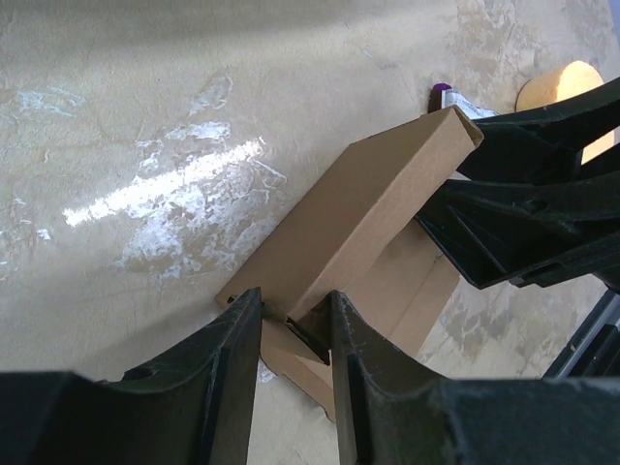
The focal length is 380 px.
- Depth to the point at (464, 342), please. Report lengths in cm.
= 29.9
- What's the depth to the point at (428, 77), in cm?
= 29.0
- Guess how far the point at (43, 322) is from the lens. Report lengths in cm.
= 15.9
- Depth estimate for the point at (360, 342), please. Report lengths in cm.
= 9.2
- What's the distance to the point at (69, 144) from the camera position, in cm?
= 16.7
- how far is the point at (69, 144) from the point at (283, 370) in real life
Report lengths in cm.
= 15.5
